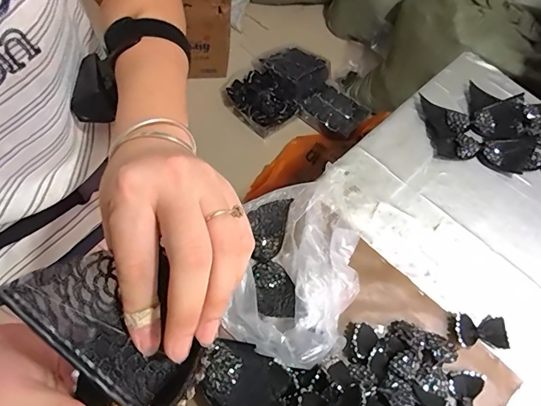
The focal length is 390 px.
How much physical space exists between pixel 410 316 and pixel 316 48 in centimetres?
154.4

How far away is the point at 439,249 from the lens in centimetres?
69.3

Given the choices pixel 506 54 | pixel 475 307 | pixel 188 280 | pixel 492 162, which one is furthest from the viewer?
pixel 506 54

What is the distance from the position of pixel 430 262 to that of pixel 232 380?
38.6 centimetres

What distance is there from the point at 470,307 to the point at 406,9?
4.113 ft

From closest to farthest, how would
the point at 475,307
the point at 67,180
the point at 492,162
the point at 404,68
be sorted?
the point at 67,180
the point at 475,307
the point at 492,162
the point at 404,68

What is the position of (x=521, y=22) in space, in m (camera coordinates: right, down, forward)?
(0.939, -0.673, 1.463)

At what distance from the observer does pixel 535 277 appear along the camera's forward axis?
0.68 metres

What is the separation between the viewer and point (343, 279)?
61.4 cm

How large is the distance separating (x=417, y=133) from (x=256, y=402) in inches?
22.86

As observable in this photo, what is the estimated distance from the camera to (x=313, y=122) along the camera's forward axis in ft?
5.32

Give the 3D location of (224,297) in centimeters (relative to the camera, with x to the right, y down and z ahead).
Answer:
(-2.3, 4.7, 19.3)

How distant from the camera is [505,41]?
1283 millimetres

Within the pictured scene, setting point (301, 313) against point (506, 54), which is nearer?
point (301, 313)

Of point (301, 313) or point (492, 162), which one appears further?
point (492, 162)

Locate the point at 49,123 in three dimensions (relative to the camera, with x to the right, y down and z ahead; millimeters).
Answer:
(-166, -60, 294)

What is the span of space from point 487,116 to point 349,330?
0.52m

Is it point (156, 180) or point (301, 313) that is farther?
point (301, 313)

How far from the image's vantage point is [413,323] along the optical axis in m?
0.62

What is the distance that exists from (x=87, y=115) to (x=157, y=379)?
0.23 meters

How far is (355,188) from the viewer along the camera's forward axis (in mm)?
727

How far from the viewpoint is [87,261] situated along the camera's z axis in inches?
7.77

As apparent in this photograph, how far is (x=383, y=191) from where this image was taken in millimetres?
728
